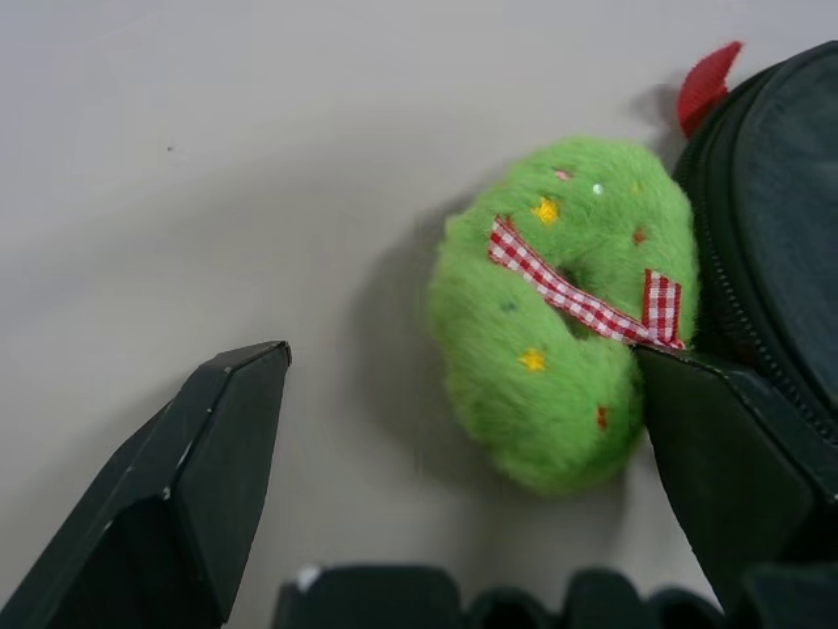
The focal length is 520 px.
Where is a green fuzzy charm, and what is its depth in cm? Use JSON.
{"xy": [545, 389], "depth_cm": 8.8}
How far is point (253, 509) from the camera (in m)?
0.079
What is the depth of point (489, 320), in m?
0.091
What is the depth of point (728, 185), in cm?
11.8
